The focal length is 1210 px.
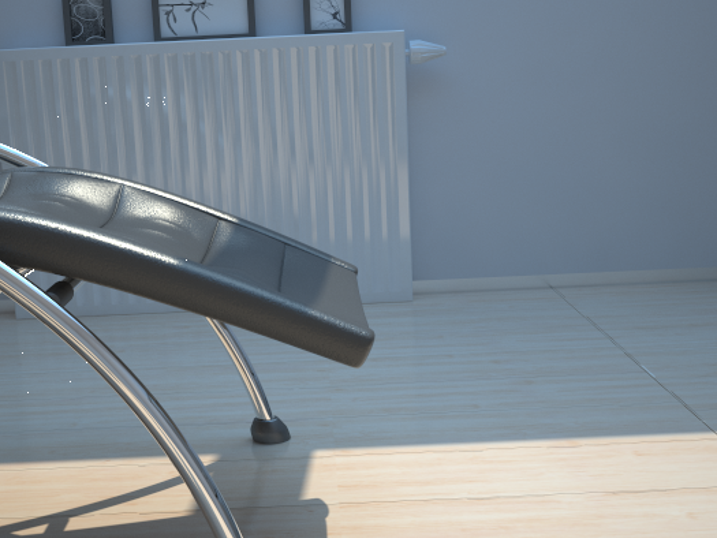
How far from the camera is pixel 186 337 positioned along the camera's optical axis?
129 inches

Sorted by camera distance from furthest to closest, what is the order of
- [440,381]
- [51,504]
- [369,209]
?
[369,209], [440,381], [51,504]

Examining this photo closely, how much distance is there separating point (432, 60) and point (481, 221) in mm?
511

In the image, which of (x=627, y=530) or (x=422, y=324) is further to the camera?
(x=422, y=324)

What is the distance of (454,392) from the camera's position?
262 centimetres

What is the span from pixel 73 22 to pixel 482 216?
1.36 m

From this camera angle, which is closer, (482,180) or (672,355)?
(672,355)

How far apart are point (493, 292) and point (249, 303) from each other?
7.33ft

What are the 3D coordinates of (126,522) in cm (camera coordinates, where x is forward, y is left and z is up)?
(192, 37, -41)

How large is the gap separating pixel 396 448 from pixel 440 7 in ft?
5.87

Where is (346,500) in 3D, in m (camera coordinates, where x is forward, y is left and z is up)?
(1.98, 0.02, -0.38)

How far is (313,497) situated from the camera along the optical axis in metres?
2.00

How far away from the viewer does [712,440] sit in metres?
2.23

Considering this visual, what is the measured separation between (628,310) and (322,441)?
54.5 inches

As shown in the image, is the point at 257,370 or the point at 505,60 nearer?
the point at 257,370

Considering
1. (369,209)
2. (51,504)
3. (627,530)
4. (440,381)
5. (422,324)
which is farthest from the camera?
(369,209)

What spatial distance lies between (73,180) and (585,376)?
1.26 metres

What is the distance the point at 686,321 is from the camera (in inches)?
127

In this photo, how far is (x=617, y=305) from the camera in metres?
3.48

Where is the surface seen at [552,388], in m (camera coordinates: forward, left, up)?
(2.62, -0.42, -0.26)

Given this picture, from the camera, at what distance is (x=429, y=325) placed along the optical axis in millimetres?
3303

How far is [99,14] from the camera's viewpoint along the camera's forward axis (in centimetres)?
356

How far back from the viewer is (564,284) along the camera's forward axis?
12.4 ft
